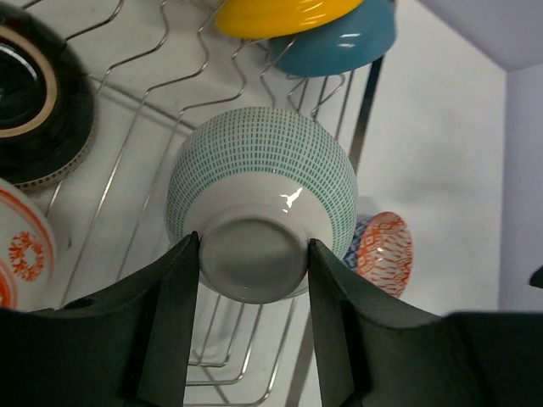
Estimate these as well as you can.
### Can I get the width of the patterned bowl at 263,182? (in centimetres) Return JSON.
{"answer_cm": 10}

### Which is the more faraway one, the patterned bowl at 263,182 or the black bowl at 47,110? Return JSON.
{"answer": "black bowl"}

